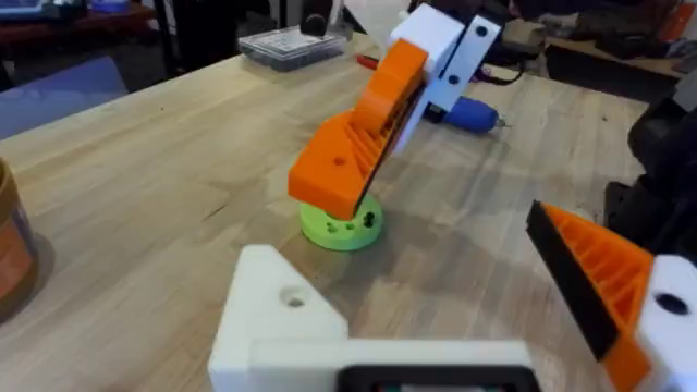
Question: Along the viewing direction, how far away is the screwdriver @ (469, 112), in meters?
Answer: 0.614 meters.

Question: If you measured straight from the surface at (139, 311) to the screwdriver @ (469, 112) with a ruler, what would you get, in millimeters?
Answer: 516 millimeters.

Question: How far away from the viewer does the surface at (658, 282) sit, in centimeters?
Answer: 11.7 centimeters.

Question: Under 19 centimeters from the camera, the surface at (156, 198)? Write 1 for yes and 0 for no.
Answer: 0

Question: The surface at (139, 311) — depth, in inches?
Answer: 12.7 inches.

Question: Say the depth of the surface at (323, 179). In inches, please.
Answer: 8.1 inches.

